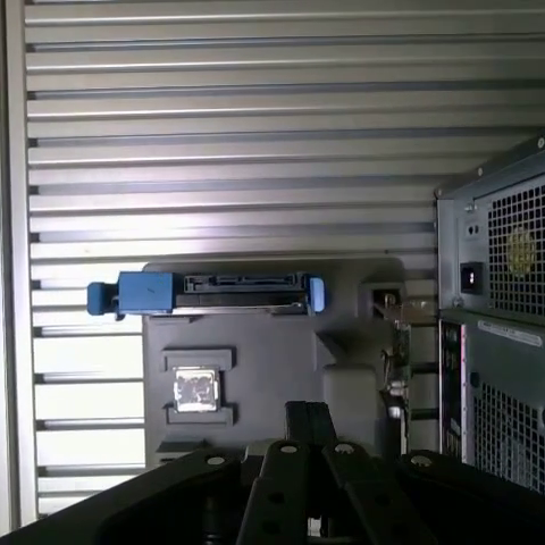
I'm about to grab the small silver chip. How wide is it?
roughly 3.5 cm

What depth does the camera see the small silver chip at?
It's 35.5 cm away.

